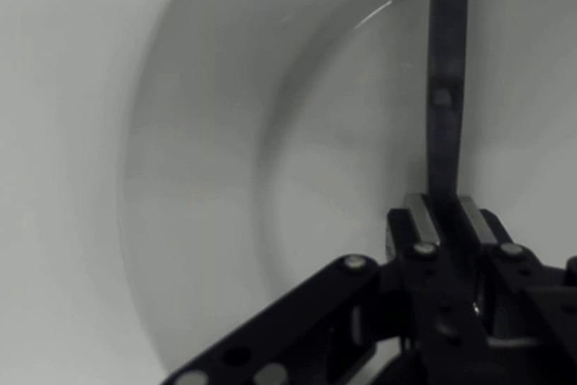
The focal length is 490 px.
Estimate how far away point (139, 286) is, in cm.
15.4
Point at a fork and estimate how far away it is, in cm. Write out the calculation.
Position in the image: (447, 42)
Endpoints: (427, 69), (464, 70)
Apparent size = √((464 - 427)² + (70 - 69)²) = 37 px
Real size ≈ 1.1 cm
Distance from the camera = focal length × real size / apparent size = 490 × 1.1 / 37 = 14.6 cm
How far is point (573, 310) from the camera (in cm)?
9.5
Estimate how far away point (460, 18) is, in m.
0.15
